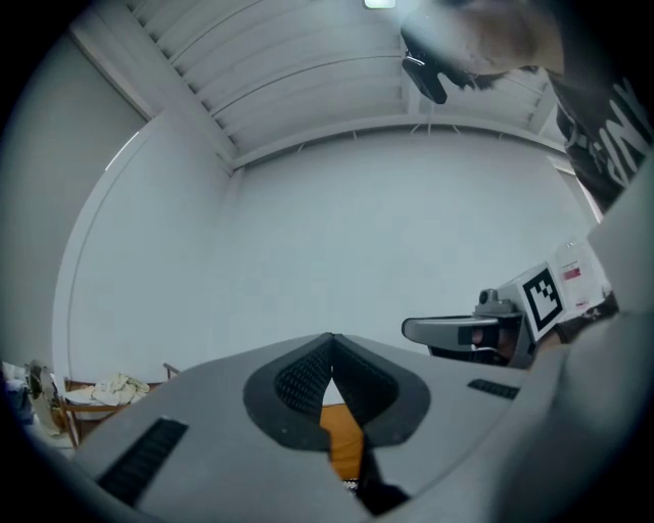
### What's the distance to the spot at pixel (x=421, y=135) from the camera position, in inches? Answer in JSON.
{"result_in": 42.8}

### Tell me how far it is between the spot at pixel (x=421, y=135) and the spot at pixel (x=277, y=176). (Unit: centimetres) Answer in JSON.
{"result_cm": 141.7}

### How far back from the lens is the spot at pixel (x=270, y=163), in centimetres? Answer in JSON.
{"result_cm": 134.7}

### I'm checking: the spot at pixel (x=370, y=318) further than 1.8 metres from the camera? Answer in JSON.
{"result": false}

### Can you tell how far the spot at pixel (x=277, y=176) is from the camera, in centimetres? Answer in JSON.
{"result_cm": 125.0}

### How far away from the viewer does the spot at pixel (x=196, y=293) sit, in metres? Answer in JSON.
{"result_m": 0.952}

